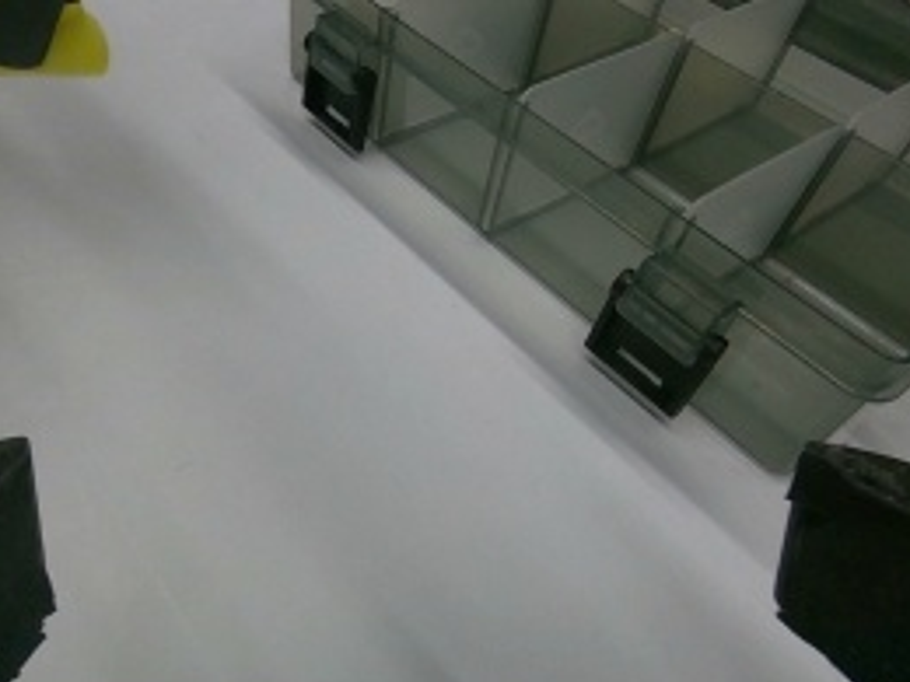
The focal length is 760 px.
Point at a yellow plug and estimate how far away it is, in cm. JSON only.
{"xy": [82, 43], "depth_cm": 13.8}
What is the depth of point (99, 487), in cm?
15.5
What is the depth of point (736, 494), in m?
0.17
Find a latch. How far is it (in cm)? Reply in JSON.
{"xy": [659, 344], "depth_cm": 16.3}
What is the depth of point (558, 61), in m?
0.24
